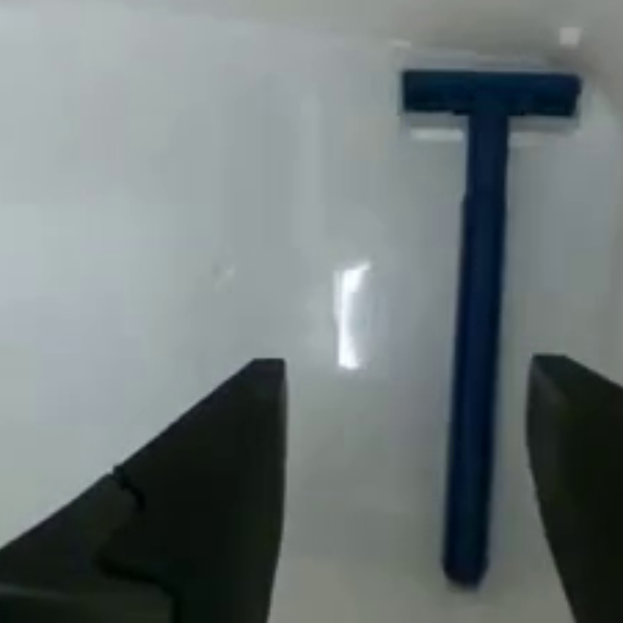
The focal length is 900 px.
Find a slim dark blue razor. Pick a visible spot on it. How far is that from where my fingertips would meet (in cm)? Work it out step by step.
Where the fingertips would meet: at (425, 408), depth ~ 10.9 cm
Slim dark blue razor: at (481, 315), depth ~ 20.1 cm
Ahead = object depth - fingertip depth = 20.1 - 10.9 = 9.2 cm
Right of the fingertips ~ 2.1 cm
Down from the fingertips ~ -0.5 cm
Straight-line distance = sqrt(ahead**2 + right**2 + down**2) = sqrt(9.2**2 + 2.1**2 + (-0.5)**2) = 9.4 cm
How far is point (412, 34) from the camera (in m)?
0.216
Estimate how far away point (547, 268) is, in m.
0.207
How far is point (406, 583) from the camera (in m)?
0.204
